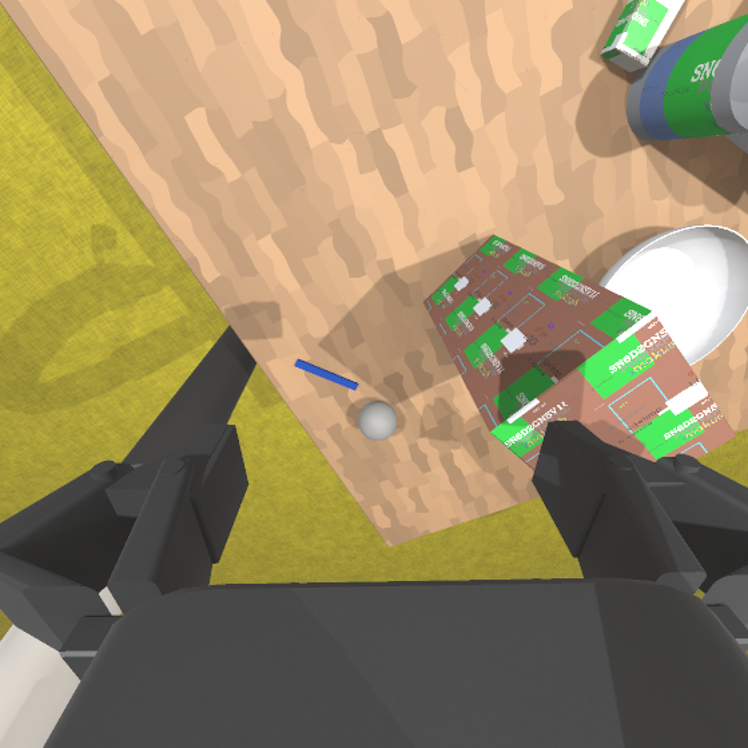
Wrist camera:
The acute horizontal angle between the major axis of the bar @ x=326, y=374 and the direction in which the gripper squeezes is 27 deg.
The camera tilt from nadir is 30 deg.
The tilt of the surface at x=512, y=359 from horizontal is 90 deg.
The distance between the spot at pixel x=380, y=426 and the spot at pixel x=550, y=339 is 21.5 cm.
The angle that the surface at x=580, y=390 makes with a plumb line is 90 deg.
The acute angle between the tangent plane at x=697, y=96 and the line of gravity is 0 deg.
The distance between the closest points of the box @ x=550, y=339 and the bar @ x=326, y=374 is 10.9 cm.
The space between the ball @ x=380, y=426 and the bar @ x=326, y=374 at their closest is 1.9 cm.
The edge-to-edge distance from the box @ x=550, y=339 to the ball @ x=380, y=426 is 9.9 cm.
